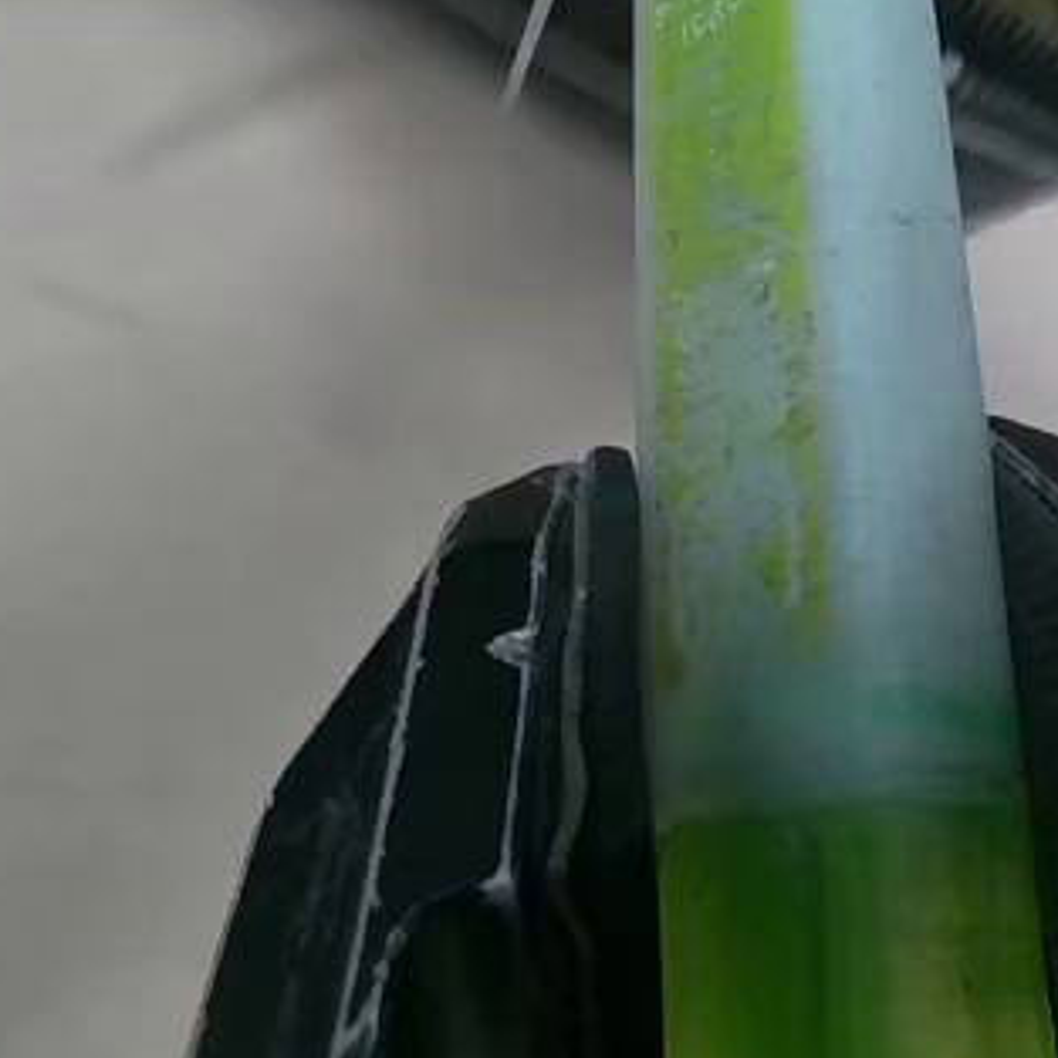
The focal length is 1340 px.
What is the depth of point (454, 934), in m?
0.057
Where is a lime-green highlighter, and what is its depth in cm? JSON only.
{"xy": [853, 978], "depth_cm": 6.7}
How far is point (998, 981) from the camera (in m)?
0.067
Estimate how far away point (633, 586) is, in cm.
8.3
